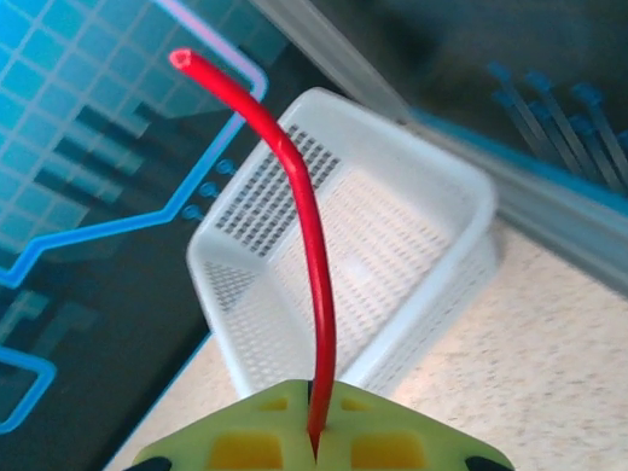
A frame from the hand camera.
Seen from the camera, the spot at (124,353) lies at a depth of 66.3 cm.
The image puts the spot at (166,407) at a depth of 67.4 cm.
The distance separating the spot at (627,123) and the spot at (124,353) is roughly 63.8 cm.
Taking depth into account, the spot at (388,246) and the spot at (478,295) are 12.1 cm apart.
The range from the camera to the spot at (332,158) is 61.3 cm.
The spot at (262,413) appears at a camera distance of 7.7 cm.
The estimated depth of the spot at (627,123) from the camera is 27.1 cm.
